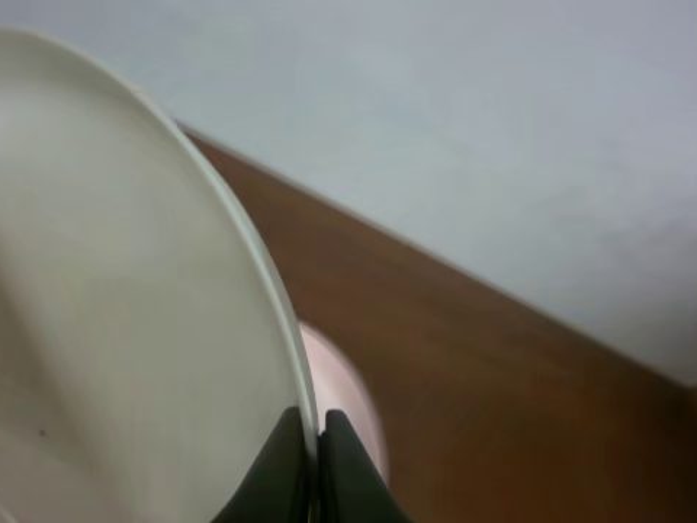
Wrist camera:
more distant of the spot at [388, 262] / the spot at [180, 73] ... The spot at [388, 262].
the spot at [691, 146] camera depth ... 42.6 cm.
the spot at [394, 236] camera depth ... 52.6 cm.
camera depth of the spot at [668, 122] ... 40.7 cm.
camera depth of the spot at [315, 173] ... 45.8 cm.
viewer distance to the spot at [456, 116] ... 40.6 cm.
